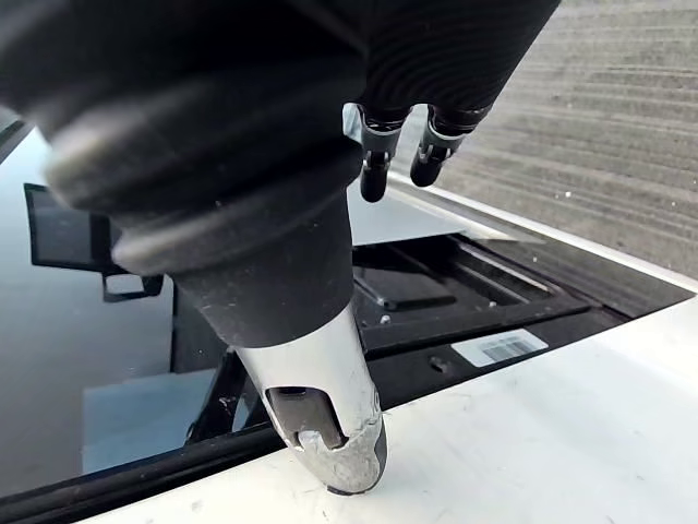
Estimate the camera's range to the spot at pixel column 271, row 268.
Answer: 6 cm
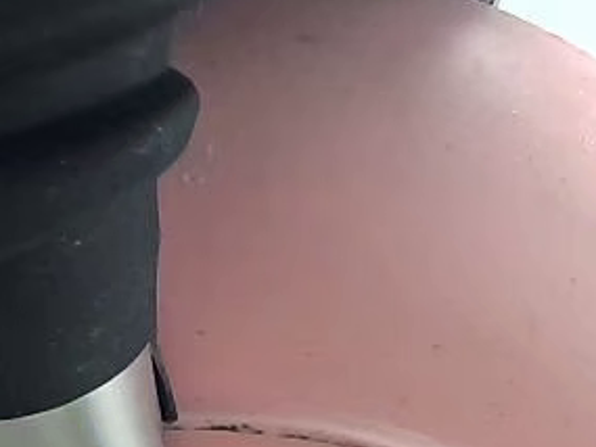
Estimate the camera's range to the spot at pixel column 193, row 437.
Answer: 9 cm
